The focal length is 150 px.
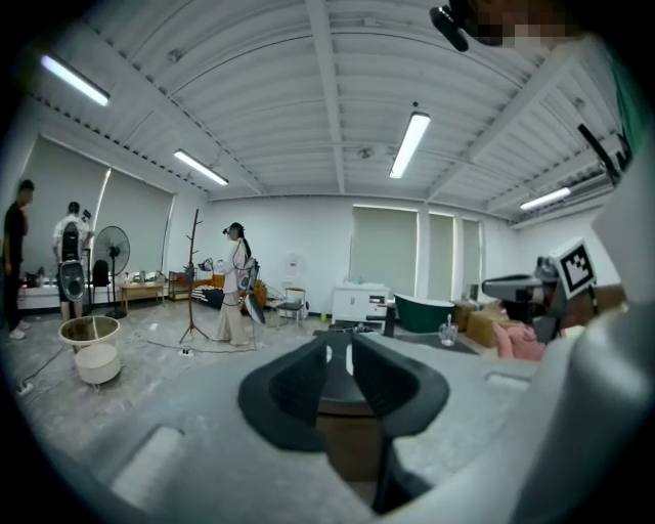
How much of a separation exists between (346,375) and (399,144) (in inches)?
97.85

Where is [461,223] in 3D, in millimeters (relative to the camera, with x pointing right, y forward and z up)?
(3023, 3055, 863)

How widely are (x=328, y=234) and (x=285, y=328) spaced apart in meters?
2.006

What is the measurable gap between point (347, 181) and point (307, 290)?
239.6 centimetres

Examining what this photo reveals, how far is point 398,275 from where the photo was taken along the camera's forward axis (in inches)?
124.32

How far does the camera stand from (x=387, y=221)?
127.94 inches

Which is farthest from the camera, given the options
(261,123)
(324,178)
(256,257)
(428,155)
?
(256,257)

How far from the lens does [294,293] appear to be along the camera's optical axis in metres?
2.936

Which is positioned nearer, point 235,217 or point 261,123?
point 261,123

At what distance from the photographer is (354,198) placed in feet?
10.786

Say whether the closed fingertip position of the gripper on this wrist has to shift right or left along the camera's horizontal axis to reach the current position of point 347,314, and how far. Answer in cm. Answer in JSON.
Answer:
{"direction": "right", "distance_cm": 21.5}

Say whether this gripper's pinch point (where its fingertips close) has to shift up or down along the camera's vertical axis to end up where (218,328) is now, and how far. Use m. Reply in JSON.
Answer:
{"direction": "down", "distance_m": 0.852}

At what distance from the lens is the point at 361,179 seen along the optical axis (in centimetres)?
283.6

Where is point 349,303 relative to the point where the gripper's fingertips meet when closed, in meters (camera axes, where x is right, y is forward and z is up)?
(0.249, 2.521, -0.714)

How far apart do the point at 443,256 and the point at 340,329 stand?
9.123 ft

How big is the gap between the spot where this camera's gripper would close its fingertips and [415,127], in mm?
1896

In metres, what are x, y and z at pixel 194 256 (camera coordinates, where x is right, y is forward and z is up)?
(-3.696, 3.271, 0.084)

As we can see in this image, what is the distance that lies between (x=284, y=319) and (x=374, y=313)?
166.4 centimetres

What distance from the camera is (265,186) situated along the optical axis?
10.424ft

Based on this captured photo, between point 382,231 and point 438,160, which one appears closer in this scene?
point 438,160

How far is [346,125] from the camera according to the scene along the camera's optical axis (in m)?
1.569

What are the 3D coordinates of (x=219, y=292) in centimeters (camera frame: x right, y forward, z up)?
(-237.9, 272.7, -67.6)

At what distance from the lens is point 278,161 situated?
91.70 inches

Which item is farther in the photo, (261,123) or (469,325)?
(469,325)

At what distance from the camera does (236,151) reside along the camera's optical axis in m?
1.963

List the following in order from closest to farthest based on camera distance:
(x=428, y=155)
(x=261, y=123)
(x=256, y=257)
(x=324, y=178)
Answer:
(x=261, y=123) < (x=428, y=155) < (x=324, y=178) < (x=256, y=257)

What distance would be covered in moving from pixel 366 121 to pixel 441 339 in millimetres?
2244
